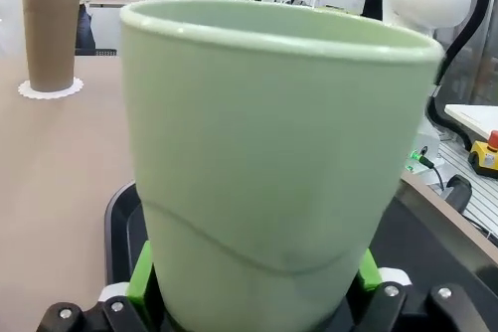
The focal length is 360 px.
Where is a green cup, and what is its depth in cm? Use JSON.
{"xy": [272, 171], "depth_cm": 6.1}
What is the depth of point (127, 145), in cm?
34.4
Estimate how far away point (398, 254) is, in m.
0.237
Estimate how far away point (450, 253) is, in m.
0.242
